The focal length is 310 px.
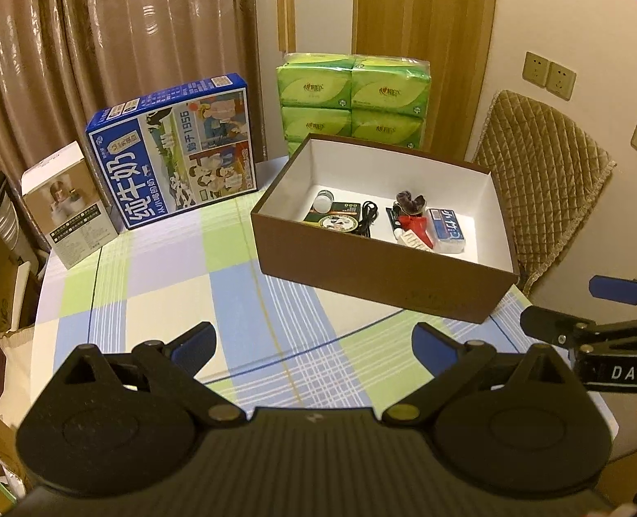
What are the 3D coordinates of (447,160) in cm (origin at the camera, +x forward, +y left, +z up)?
(49.4, -23.3, 17.6)

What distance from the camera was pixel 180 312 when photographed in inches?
16.37

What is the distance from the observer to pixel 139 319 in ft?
1.320

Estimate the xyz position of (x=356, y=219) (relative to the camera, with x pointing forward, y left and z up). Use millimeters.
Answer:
(523, -66, 67)

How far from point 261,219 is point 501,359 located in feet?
1.098

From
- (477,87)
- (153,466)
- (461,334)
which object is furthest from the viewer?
(477,87)

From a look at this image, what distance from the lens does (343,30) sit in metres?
0.571

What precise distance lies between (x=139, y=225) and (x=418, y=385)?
564 millimetres

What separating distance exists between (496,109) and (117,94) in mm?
1502

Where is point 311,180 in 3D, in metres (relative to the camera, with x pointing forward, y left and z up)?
(0.611, 0.013, 0.160)

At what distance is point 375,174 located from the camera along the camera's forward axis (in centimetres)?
56.2

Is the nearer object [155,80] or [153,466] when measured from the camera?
[153,466]

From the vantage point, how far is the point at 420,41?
1.996 feet

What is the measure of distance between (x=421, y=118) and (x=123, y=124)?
0.513 metres

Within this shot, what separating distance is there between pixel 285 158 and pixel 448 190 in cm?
38.1

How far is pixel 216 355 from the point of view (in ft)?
1.232

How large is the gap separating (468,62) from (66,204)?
3.555 feet

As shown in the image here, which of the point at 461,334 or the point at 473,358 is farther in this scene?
the point at 461,334

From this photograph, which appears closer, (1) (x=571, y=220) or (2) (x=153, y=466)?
(2) (x=153, y=466)

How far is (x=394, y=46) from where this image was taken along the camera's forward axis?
0.596 m

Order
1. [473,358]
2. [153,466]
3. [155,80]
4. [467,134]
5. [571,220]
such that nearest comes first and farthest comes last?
[153,466]
[473,358]
[571,220]
[467,134]
[155,80]

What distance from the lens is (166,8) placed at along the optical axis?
0.834 metres

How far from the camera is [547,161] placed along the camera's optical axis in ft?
2.118
